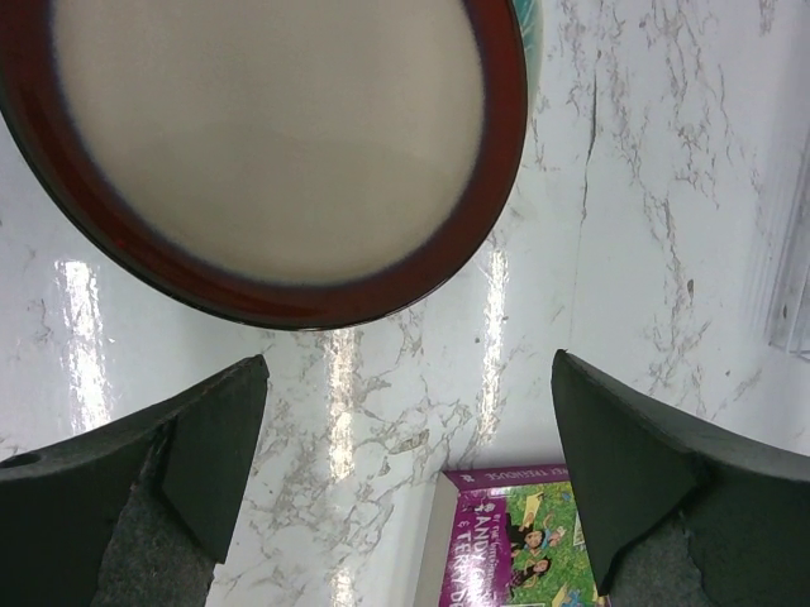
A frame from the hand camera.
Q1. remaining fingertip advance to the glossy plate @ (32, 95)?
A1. Approximately 65 millimetres.

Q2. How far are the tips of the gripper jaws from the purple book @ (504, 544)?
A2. Approximately 209 millimetres.

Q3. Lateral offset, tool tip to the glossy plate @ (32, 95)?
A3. 114 millimetres to the left.

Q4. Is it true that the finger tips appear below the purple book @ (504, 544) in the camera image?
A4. No.

